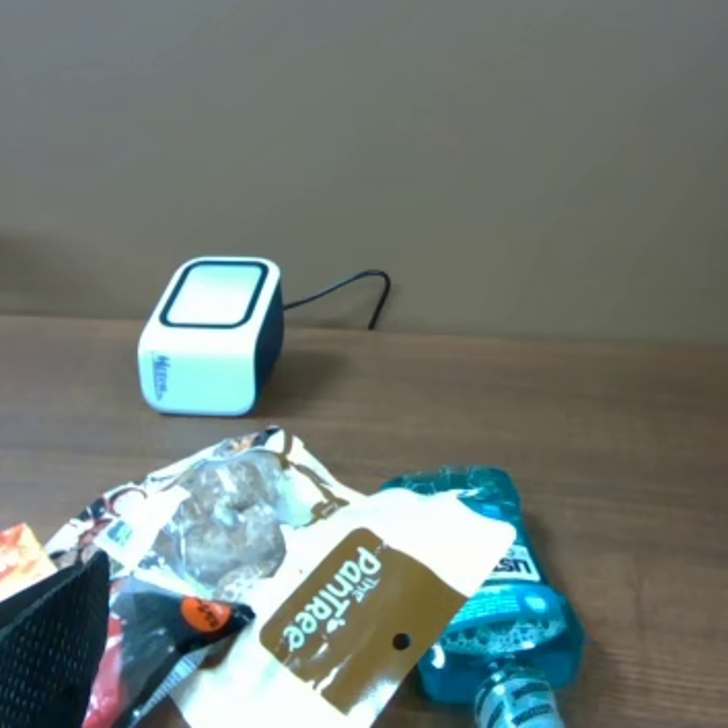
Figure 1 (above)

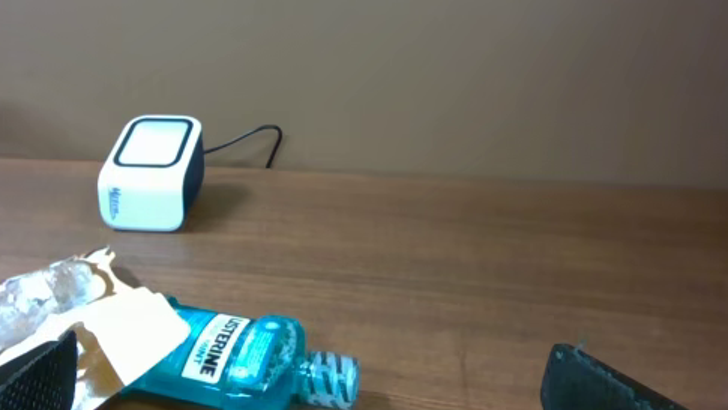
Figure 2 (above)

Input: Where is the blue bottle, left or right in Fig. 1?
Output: Right.
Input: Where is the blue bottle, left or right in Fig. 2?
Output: Left.
